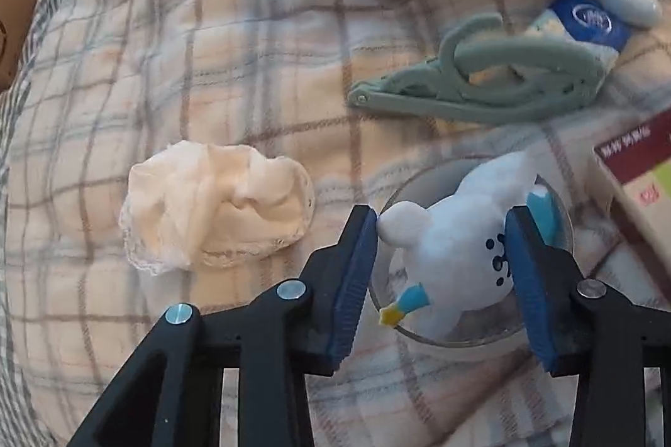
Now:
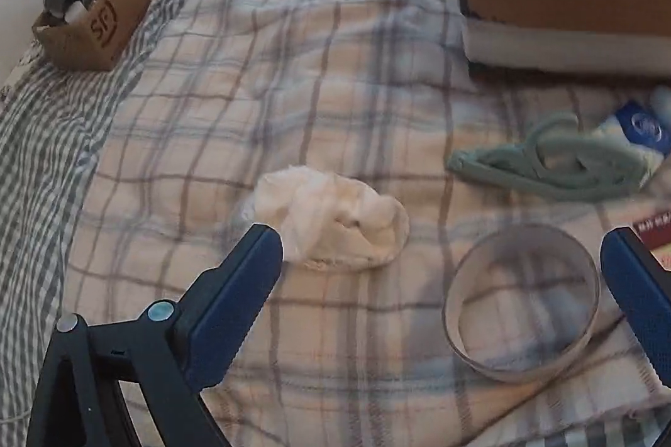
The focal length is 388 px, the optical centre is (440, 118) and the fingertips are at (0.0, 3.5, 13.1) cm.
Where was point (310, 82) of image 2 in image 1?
[184, 38]
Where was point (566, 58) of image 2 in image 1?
out of view
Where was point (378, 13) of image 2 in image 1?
out of view
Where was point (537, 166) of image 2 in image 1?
[460, 84]
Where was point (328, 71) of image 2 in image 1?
[203, 21]
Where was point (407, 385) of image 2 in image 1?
[353, 388]
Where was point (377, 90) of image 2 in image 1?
[257, 28]
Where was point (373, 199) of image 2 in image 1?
[263, 167]
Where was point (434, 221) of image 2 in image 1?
[345, 176]
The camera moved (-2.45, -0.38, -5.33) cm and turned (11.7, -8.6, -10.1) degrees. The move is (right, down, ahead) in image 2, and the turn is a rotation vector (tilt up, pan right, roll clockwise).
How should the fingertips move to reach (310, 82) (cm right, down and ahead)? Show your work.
In image 1: (184, 38)
Lens distortion: too large to triangulate
Depth by eye ≈ 29.8 cm
Right of the camera ≈ -10.4 cm
Down from the camera ≈ -2.9 cm
From the fingertips = (right, down, depth) - fingertips = (-10.4, -2.9, 29.8) - (0.0, 3.5, 13.1) = (-10.4, -6.4, 16.7) cm
Would the fingertips close on that exact spot? no
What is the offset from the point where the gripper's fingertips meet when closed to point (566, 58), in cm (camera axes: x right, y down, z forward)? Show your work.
In image 1: out of view, so can't triangulate
Depth by eye ≈ 27.8 cm
Right of the camera ≈ 9.5 cm
Down from the camera ≈ -4.6 cm
From the fingertips = (right, down, depth) - fingertips = (9.5, -4.6, 27.8) - (0.0, 3.5, 13.1) = (9.5, -8.1, 14.7) cm
Would the fingertips close on that exact spot? no
